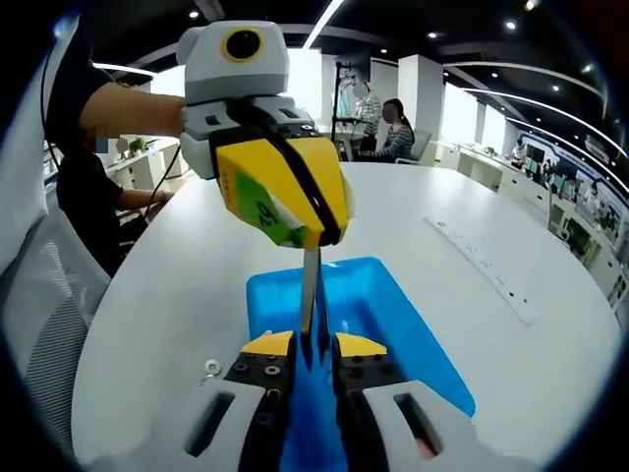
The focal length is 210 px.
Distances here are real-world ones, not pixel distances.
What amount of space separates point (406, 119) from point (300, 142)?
2.29 meters

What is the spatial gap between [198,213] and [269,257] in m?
0.22

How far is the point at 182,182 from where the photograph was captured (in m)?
2.97

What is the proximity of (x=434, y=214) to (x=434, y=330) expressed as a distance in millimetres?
295

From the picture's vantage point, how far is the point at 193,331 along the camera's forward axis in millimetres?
167

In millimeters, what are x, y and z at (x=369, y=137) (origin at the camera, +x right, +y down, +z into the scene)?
(606, -1173, 2112)

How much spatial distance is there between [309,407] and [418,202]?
461 millimetres

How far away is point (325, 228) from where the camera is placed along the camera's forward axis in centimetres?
6.3

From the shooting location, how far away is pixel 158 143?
2.83 metres

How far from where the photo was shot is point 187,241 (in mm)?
296

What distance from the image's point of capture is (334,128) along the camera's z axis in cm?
168.3

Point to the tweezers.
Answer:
[310,285]

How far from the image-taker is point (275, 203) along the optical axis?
0.193 feet

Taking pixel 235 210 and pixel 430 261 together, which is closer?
pixel 235 210

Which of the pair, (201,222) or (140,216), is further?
(140,216)

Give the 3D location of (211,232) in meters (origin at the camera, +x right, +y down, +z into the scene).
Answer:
(-0.175, -0.013, 0.319)

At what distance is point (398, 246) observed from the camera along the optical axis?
0.29 meters

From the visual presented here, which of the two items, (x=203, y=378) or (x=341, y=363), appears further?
(x=203, y=378)
